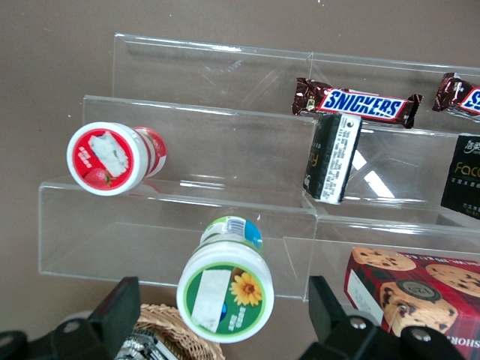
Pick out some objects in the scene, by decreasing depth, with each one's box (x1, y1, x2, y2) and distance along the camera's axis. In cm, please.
1. clear acrylic display shelf: [39, 34, 480, 306], 35.9 cm
2. wicker basket: [135, 304, 225, 360], 35.4 cm
3. Snickers candy bar: [292, 78, 422, 128], 33.2 cm
4. Snickers candy bar: [432, 73, 480, 120], 33.0 cm
5. small black box: [441, 134, 480, 220], 27.0 cm
6. small black box: [304, 113, 362, 204], 23.7 cm
7. red white plastic jar: [67, 122, 166, 196], 20.8 cm
8. red cookie box: [344, 248, 480, 360], 17.7 cm
9. green white plastic jar: [176, 217, 274, 343], 15.8 cm

